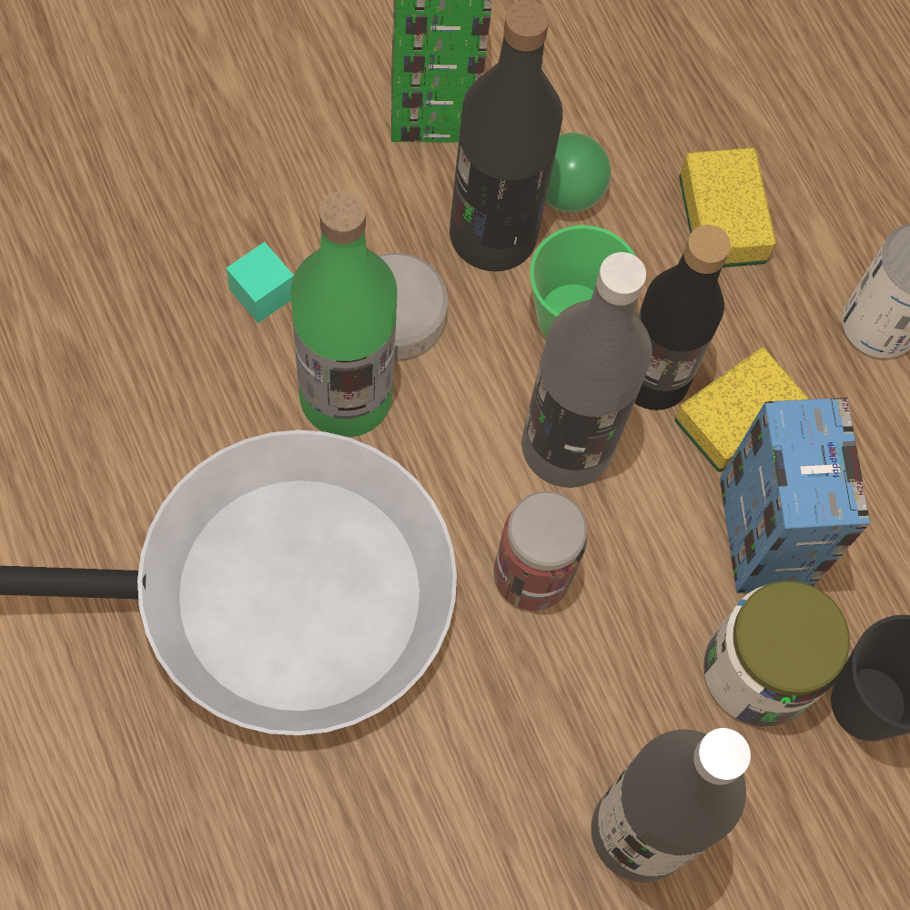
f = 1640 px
**Question:** In terms of distance from the camera, by what margin does the pan near (x=286, y=582) exceed the bottle near (x=672, y=803), in meters?
**Answer:** 0.26

**Question:** Estimate the distance between the camera and point (x=348, y=617). I need it in meters.
**Answer:** 1.27

**Question:** how far is the pan near (x=286, y=582) from the bottle near (x=672, y=803) in real life
I need it in meters.
**Answer:** 0.39

**Question:** How much further from the lens than the jar near (x=540, y=551) is the sponge near (x=730, y=201), in meters?
**Answer:** 0.20

**Question:** Point (x=512, y=74) and point (x=677, y=30): which one is nearer to the camera?
**Answer:** point (x=512, y=74)

**Question:** What distance separates the jar near (x=540, y=551) from the sponge near (x=730, y=201), in meters?
**Answer:** 0.39

**Question:** I'd like the distance from the camera to point (x=210, y=358). I need it in meters.
**Answer:** 1.35

**Question:** Let me know the depth of point (x=737, y=853). I need it in meters.
**Answer:** 1.23

